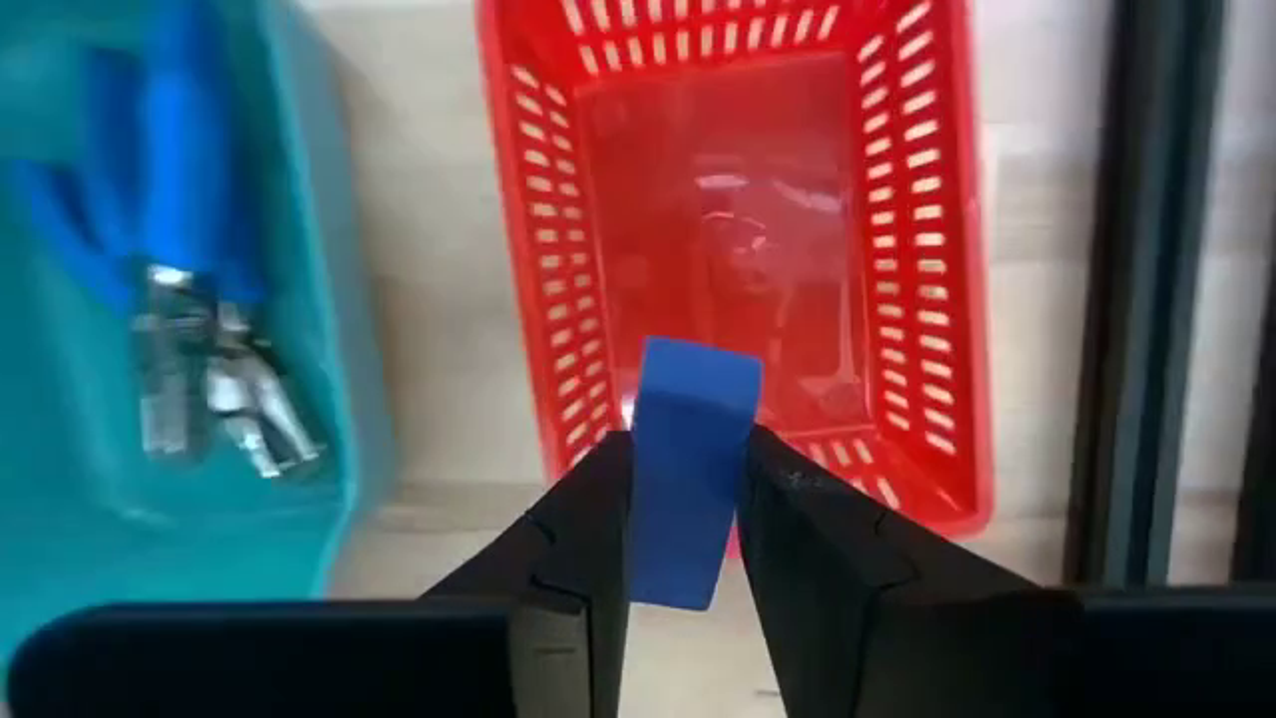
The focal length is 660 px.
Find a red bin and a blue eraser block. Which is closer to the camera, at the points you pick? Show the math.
Red bin: pixel (738, 132), depth ≈ 20.9 cm
Blue eraser block: pixel (702, 381), depth ≈ 10.1 cm
Compare the depths: 10.1 < 20.9
Answer: blue eraser block
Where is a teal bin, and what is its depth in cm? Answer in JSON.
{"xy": [126, 529], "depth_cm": 24.2}
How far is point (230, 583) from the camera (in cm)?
23.1
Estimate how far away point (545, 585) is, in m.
0.060
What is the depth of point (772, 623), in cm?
9.0
